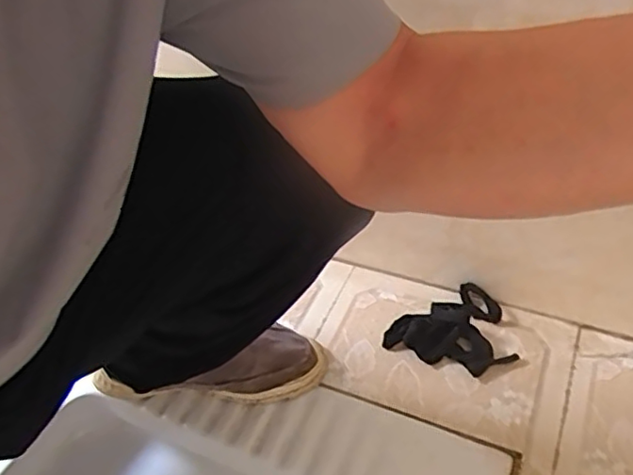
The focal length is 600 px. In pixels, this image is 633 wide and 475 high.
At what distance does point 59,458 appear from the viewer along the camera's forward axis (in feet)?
2.351

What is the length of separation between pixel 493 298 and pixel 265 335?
297 millimetres

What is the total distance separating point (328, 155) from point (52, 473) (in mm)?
586

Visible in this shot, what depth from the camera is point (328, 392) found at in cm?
70.7

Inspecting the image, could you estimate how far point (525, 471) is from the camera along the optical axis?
613mm

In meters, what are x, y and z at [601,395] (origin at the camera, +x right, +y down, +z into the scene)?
(0.320, 0.177, 0.671)

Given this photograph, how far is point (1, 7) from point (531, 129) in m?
0.216

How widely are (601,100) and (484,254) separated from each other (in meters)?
0.541

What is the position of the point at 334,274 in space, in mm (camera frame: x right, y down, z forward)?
(26, 52, 840)

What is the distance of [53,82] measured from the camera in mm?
264

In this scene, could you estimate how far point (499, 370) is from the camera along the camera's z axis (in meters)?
0.699

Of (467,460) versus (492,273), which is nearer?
(467,460)

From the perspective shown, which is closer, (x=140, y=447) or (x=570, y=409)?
(x=570, y=409)

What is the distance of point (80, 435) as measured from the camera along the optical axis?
2.453 ft

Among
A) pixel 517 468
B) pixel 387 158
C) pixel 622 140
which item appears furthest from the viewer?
pixel 517 468

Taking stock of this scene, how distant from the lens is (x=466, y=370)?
70.4 centimetres

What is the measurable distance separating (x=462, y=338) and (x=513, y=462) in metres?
0.160

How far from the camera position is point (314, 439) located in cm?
66.3

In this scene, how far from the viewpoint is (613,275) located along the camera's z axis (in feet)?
2.226

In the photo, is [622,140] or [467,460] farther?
[467,460]

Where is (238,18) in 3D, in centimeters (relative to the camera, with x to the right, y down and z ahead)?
(-3.6, -10.1, 27.5)

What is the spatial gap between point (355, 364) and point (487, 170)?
1.663ft

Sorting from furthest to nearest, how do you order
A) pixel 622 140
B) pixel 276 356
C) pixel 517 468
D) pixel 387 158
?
pixel 276 356 → pixel 517 468 → pixel 387 158 → pixel 622 140
